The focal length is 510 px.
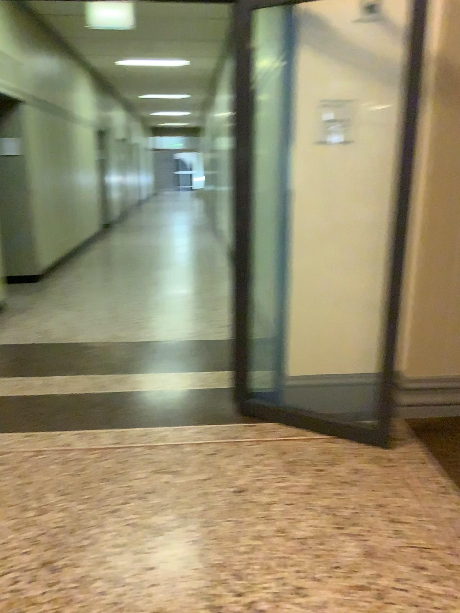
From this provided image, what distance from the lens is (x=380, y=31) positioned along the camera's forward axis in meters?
2.70

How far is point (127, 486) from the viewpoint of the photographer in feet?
7.86

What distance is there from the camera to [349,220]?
2938mm

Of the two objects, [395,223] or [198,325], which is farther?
[198,325]

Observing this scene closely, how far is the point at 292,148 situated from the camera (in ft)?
9.19

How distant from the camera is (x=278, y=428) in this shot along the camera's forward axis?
2938mm

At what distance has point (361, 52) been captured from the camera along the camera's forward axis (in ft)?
8.89

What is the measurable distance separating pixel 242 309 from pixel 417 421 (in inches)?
49.4

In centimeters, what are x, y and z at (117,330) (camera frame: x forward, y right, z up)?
(465, -102, -28)

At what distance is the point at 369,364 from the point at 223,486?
125cm

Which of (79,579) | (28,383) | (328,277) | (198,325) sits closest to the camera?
(79,579)

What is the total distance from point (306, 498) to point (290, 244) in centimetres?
137

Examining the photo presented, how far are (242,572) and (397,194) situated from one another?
6.06ft

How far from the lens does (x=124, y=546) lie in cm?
202

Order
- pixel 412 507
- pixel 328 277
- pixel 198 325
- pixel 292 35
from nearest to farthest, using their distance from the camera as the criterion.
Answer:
pixel 412 507, pixel 292 35, pixel 328 277, pixel 198 325

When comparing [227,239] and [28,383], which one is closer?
[227,239]

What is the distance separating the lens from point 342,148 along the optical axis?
2.83 meters

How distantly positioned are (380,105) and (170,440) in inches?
84.7

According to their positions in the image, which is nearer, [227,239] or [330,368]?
[227,239]

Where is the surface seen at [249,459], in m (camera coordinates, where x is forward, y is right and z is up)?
(2.62, 0.10, -0.82)

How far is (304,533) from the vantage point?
209 centimetres

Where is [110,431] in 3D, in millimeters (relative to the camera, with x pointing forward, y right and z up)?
(2895, -675, -746)

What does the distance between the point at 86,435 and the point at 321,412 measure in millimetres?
1398
